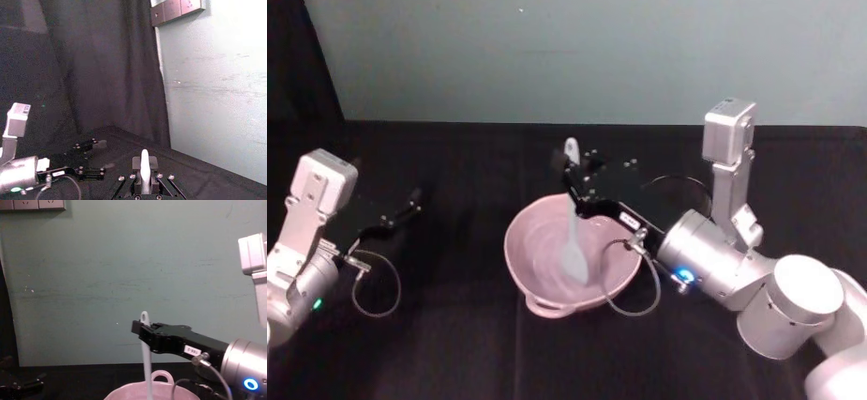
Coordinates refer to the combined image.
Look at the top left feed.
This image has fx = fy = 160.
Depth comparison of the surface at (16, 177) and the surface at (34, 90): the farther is the surface at (34, 90).
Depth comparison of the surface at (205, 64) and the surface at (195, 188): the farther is the surface at (205, 64).
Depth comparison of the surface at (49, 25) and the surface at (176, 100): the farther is the surface at (176, 100).
